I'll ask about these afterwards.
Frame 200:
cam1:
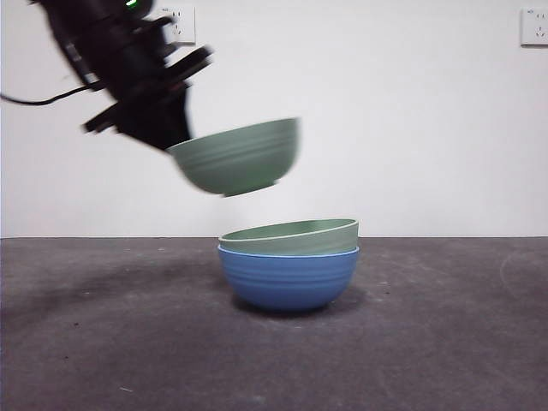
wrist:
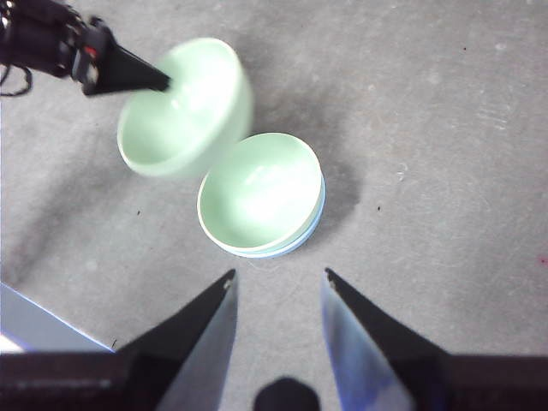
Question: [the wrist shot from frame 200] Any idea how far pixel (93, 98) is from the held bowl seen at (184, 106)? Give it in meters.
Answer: 0.232

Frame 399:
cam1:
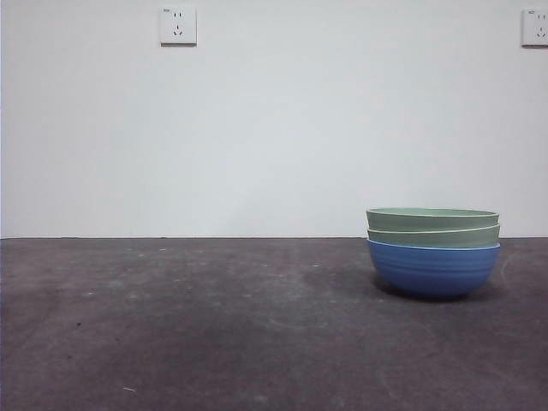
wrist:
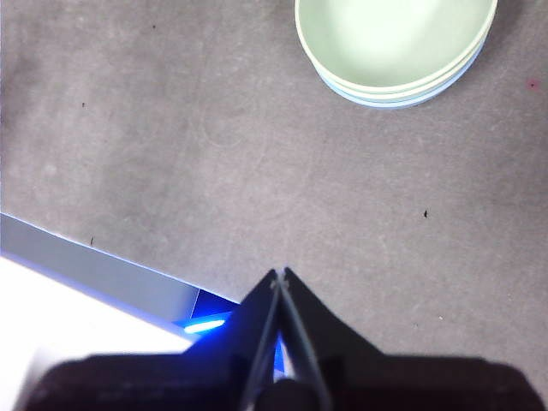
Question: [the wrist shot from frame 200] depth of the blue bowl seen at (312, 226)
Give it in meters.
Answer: 0.380

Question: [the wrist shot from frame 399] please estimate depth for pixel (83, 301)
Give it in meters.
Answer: 0.425

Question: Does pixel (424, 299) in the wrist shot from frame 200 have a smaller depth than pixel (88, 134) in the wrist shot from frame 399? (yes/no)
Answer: Yes

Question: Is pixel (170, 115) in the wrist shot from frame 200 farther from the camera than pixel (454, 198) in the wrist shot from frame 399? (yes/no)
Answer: Yes

